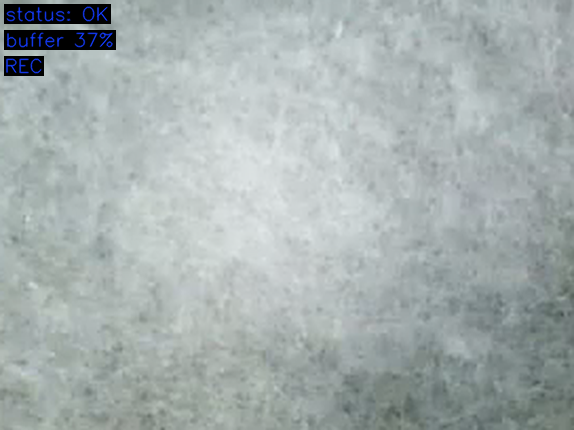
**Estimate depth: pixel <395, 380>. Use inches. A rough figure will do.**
6 in

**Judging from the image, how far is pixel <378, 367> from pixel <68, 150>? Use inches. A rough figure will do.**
2 in

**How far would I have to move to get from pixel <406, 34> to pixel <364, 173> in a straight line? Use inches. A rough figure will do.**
1 in

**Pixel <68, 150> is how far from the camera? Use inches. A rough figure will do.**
6 in

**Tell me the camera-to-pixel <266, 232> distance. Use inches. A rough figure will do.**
6 in

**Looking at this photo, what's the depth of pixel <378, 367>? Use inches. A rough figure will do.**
6 in

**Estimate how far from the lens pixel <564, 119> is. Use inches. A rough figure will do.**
6 in

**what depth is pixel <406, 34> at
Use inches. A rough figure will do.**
6 in

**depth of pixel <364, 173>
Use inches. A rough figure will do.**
6 in

